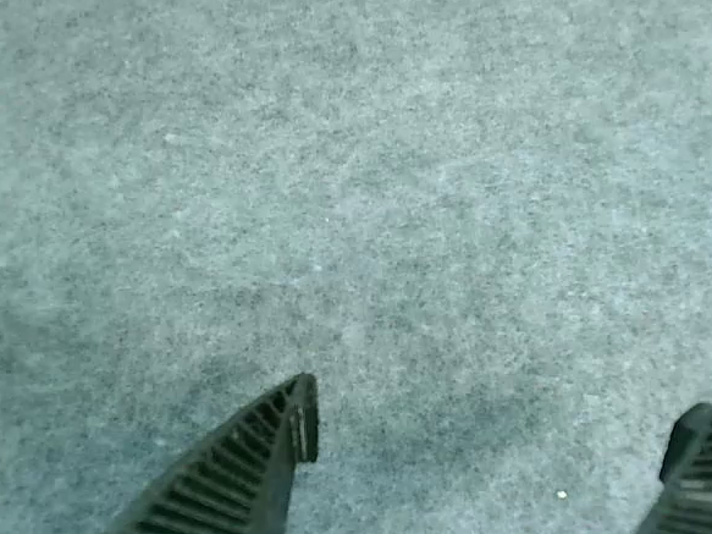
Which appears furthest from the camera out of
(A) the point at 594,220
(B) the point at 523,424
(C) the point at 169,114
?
(C) the point at 169,114

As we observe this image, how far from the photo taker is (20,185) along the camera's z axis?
18.4 centimetres

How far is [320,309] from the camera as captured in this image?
164 mm

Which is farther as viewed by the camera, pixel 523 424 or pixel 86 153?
pixel 86 153

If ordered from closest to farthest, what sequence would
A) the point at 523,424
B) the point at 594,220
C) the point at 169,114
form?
the point at 523,424 < the point at 594,220 < the point at 169,114

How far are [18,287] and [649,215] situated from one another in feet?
0.64

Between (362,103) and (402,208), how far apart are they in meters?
0.04

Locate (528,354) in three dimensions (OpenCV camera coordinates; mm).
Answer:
(49, 25, 156)

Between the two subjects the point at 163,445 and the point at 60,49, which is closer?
the point at 163,445

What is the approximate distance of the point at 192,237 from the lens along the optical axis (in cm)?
17.5

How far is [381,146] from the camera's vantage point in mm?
186

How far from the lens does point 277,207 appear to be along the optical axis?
17.8cm

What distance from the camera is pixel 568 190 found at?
0.18 meters

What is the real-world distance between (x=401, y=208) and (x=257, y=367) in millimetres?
66

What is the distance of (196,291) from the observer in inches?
6.59

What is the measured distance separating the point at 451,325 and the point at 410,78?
0.09 metres

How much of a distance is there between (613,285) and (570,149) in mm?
49

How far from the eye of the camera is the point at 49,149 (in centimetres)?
19.0

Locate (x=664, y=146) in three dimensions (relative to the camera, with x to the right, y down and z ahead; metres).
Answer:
(0.103, -0.040, 0.182)

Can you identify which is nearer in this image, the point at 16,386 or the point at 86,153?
the point at 16,386

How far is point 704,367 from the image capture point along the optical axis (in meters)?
0.15

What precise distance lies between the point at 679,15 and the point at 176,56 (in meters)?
0.19

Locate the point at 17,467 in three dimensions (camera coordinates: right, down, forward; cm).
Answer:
(-9.2, 5.4, 15.1)
